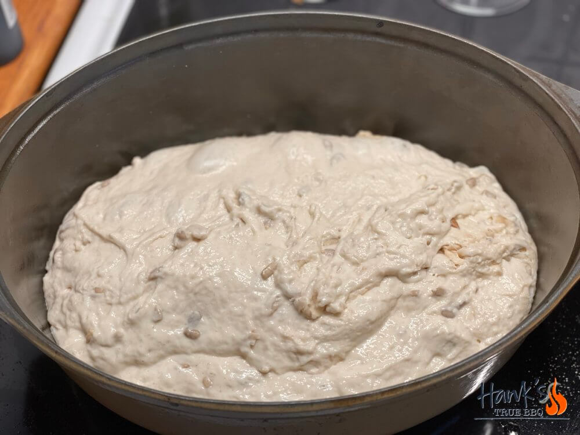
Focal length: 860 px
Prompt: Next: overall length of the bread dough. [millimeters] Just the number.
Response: 270

